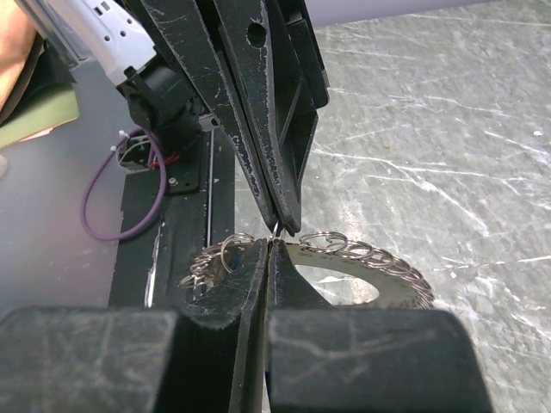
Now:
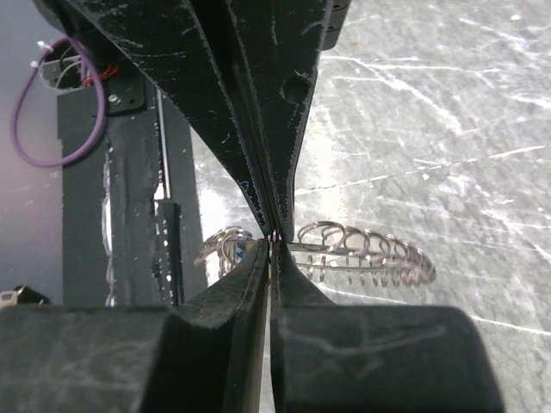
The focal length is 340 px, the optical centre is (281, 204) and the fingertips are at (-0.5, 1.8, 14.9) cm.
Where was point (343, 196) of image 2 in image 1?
[370, 287]
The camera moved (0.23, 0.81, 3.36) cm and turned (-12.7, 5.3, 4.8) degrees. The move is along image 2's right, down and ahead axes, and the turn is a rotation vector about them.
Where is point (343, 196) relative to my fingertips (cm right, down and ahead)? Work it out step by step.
Same point in image 1: (370, 287)
Lens distortion: small
With the camera's turn undone = (370, 287) rotated by (12.7, -5.3, -4.8) degrees = (338, 203)
Parallax in y = 203 − 196 = 7 px, too small to triangulate
Estimated depth ≈ 37.4 cm
Right of the camera = (x − centre x) × depth ÷ focal length = (343 − 281) × 37.4 ÷ 340 = 6.8 cm
Down from the camera = (y − centre y) × depth ÷ focal length = (196 − 204) × 37.4 ÷ 340 = -0.9 cm
Offset = (right, down, depth) − fingertips = (6.8, -0.9, 37.4) − (-0.5, 1.8, 14.9) = (7.3, -2.7, 22.5) cm
Between the fingers? no
